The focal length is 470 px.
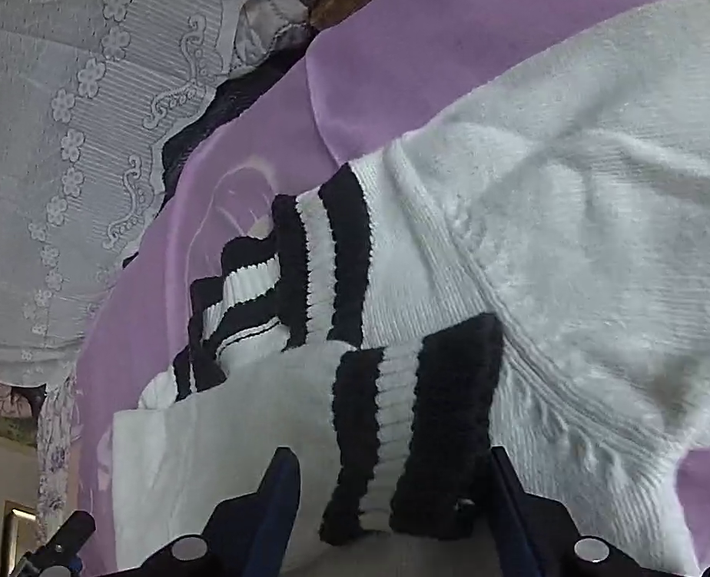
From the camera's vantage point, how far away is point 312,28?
1.492 ft

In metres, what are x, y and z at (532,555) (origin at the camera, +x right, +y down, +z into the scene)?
(0.031, 0.047, 0.070)

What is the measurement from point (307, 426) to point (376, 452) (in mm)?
48

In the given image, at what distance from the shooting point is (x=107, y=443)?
43.8 cm

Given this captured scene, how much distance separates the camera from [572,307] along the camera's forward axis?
0.114m

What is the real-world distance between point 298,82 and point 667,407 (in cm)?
29.0

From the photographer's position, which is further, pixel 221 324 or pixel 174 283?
pixel 174 283

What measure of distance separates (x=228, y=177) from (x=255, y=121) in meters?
0.048

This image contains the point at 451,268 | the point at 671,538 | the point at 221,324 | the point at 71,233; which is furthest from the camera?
the point at 71,233

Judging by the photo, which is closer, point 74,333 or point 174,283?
point 174,283

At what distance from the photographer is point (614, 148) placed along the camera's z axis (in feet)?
0.392

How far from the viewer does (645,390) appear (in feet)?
0.289

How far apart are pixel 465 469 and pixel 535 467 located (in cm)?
1.7

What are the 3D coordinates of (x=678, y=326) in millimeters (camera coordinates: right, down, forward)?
(72, 7, 88)

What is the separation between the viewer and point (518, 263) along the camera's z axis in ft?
0.439

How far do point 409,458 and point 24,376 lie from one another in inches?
48.21

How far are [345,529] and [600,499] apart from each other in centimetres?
8.0

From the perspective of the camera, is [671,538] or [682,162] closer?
[671,538]

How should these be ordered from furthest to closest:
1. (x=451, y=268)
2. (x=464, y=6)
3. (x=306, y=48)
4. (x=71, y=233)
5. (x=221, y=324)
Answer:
1. (x=71, y=233)
2. (x=306, y=48)
3. (x=221, y=324)
4. (x=464, y=6)
5. (x=451, y=268)

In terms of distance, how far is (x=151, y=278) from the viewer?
473 millimetres

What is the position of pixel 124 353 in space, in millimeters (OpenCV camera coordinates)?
(-251, 64, 470)

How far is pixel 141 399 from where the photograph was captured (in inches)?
13.99

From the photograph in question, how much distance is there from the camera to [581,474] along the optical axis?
93 millimetres
